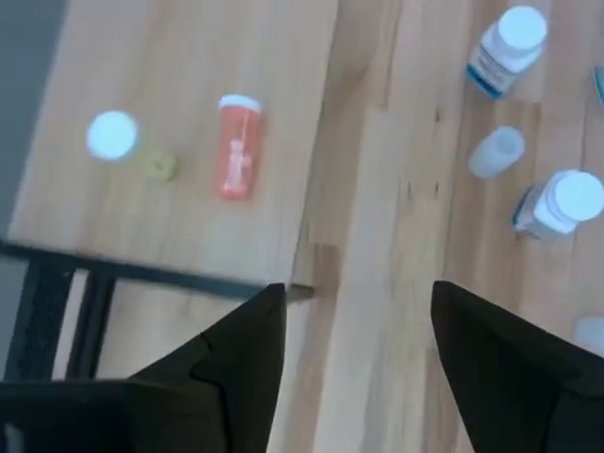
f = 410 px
Poking the white cap seen at 113,126 so it moves away from the image's vertical centre line: right or left side?
Right
For someone standing across from the camera and looking straight back at it, is the white cap seen at 113,126 to the right or left of the orange-bodied bottle seen at 239,108?
Right
